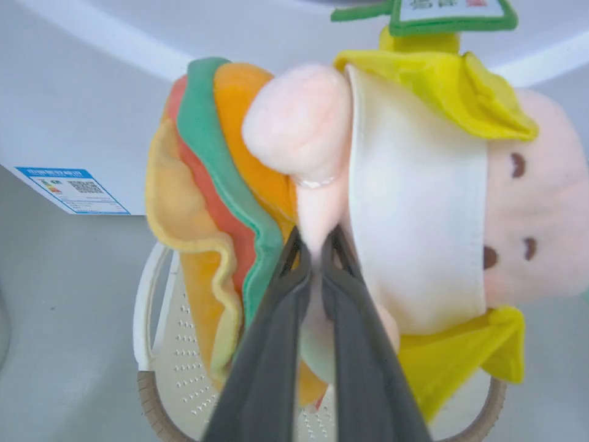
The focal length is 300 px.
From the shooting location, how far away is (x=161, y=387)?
0.241m

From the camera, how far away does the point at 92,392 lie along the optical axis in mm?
366

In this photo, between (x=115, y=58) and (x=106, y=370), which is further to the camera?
(x=106, y=370)

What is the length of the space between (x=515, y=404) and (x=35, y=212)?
2.331ft

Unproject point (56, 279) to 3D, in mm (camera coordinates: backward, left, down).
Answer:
(-416, 313, 77)

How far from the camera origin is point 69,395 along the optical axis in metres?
0.364

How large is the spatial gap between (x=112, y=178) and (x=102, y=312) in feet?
0.598

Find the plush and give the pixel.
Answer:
[419, 202]

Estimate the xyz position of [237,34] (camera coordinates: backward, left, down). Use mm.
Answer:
(-201, 39, -126)

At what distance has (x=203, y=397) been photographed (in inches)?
10.81

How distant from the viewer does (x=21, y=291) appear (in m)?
0.408

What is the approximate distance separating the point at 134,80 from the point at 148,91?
0.037 feet

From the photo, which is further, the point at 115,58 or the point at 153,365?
the point at 153,365

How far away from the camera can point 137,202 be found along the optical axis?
384mm

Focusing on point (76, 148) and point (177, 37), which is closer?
point (177, 37)

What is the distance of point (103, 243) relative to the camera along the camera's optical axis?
0.436m

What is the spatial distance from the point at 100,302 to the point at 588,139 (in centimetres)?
58.5

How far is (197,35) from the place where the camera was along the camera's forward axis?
20.2 centimetres
